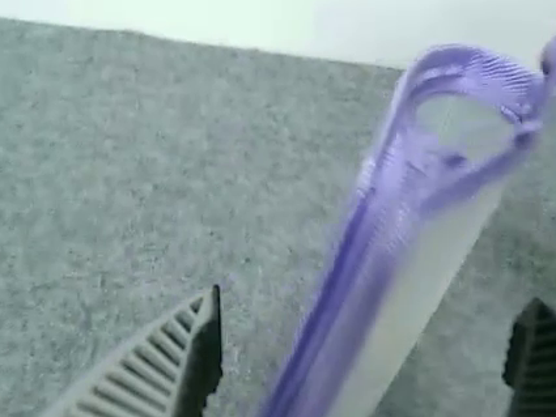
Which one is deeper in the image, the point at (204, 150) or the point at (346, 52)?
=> point at (346, 52)
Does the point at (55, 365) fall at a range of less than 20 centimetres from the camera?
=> no
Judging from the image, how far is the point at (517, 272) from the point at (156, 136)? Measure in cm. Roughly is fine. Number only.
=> 27
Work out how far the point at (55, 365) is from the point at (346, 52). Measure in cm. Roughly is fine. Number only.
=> 35
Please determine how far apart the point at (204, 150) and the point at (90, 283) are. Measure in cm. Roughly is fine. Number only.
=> 13
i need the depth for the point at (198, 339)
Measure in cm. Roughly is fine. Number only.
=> 11
